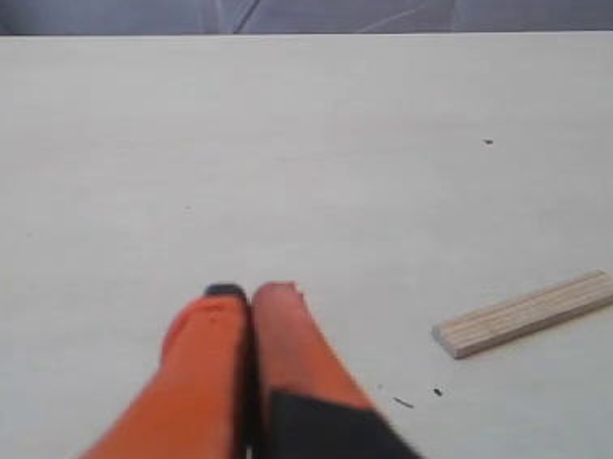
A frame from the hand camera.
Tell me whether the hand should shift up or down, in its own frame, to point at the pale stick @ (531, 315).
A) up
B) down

B) down

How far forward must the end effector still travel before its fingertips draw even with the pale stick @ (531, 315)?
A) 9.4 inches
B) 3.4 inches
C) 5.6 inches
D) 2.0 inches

A) 9.4 inches

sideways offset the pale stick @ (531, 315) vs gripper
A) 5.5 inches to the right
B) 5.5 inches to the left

A) 5.5 inches to the right

